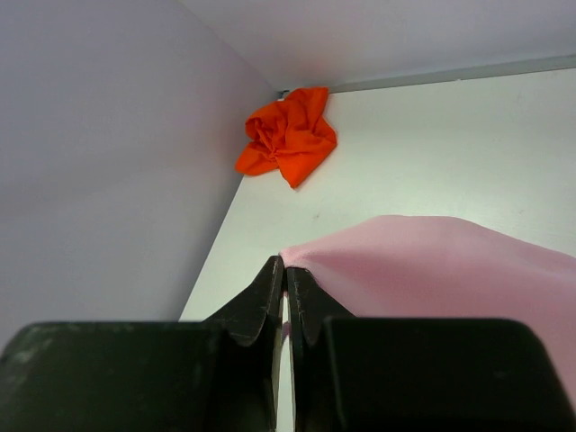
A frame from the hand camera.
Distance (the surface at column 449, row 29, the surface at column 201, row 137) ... 55.3cm
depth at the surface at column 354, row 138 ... 69.3cm
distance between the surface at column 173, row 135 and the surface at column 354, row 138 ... 40.1cm
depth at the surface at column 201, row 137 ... 84.2cm
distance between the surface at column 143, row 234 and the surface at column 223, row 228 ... 18.3cm
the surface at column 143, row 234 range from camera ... 79.0cm
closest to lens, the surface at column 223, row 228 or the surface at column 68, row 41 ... the surface at column 68, row 41
